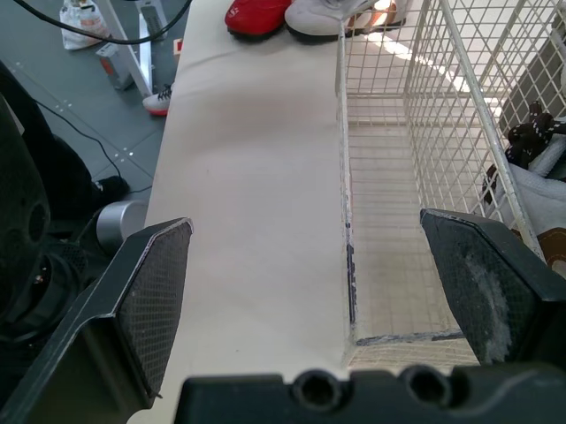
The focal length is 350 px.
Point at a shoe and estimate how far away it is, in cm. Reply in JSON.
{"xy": [252, 19], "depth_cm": 42.7}
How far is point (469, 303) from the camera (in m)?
0.08
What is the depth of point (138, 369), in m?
0.07
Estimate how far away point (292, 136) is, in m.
0.36
